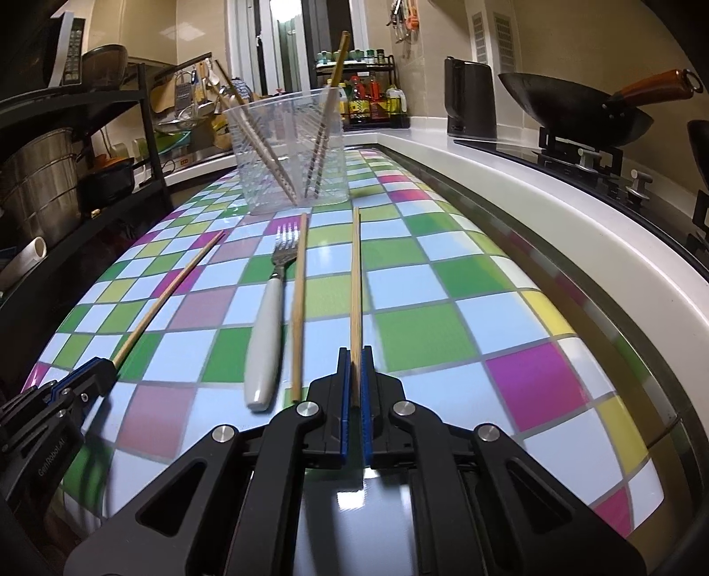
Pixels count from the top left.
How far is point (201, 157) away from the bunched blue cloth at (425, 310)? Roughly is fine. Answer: I'd need a view that shows the bunched blue cloth, and this one doesn't.
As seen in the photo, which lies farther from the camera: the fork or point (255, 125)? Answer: point (255, 125)
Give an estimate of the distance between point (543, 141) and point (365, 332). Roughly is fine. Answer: 0.64 meters
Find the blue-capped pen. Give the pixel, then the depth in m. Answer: This image doesn't seem to have a blue-capped pen in it.
